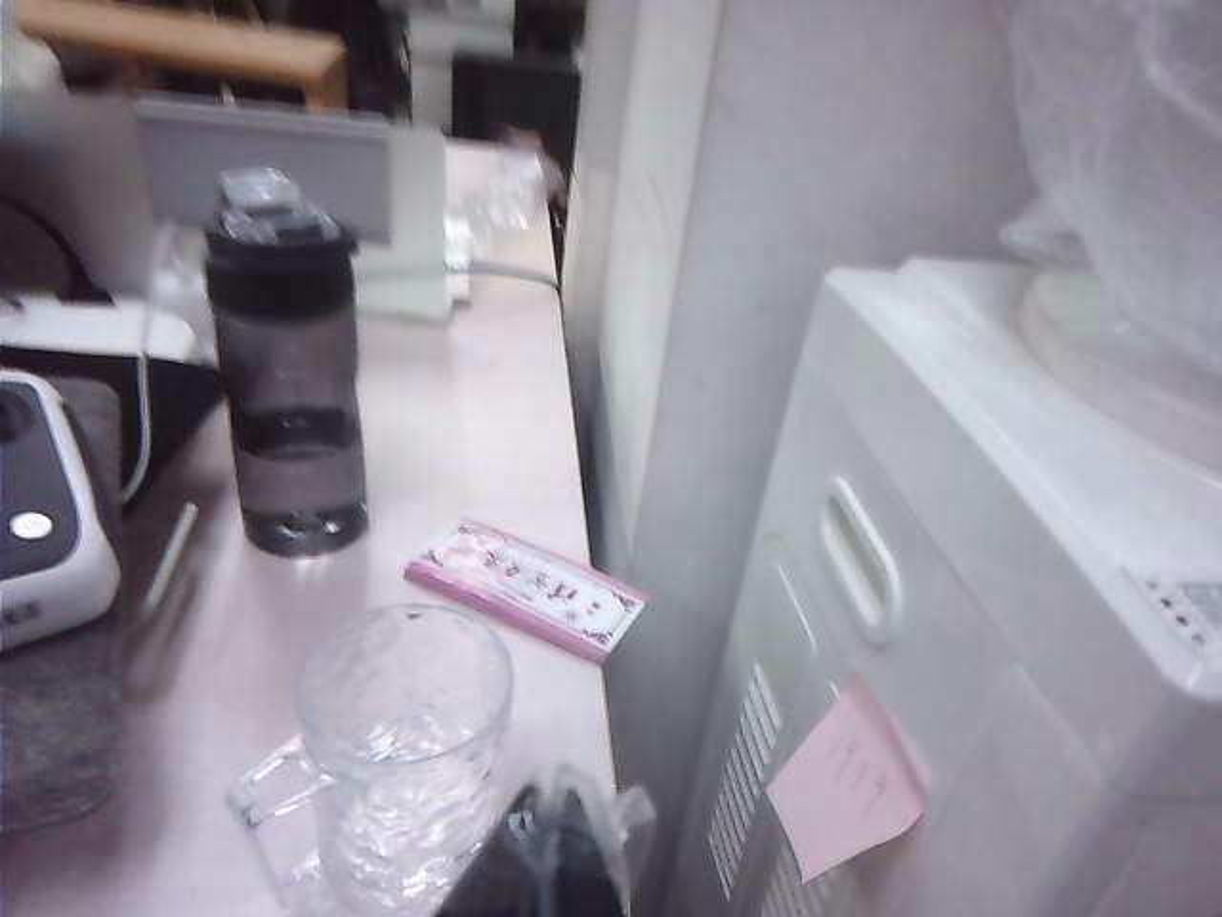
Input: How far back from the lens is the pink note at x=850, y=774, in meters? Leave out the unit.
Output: 0.379
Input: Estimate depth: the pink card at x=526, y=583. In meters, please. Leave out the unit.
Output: 0.504
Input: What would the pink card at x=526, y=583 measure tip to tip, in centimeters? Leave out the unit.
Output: 13.0
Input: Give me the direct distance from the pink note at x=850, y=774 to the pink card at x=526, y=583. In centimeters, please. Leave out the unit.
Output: 21.0
